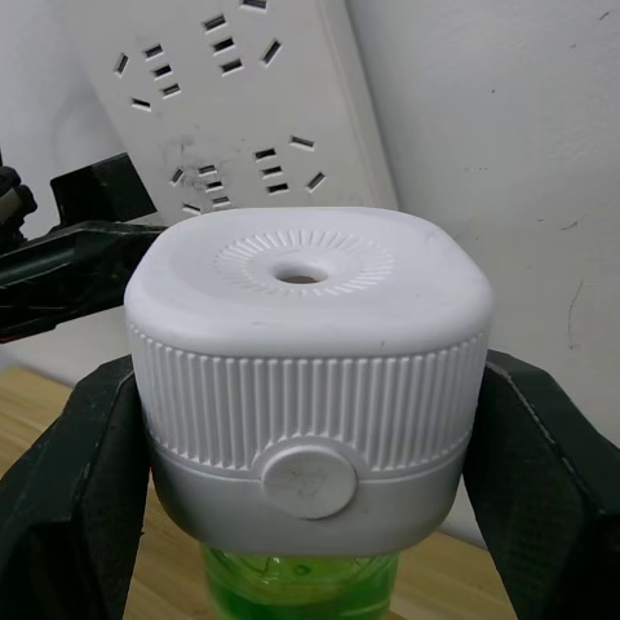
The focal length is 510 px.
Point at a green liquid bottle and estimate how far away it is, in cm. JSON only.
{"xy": [299, 576], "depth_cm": 8.5}
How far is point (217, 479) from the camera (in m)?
0.072
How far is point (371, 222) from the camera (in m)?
0.101
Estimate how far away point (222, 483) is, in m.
0.072
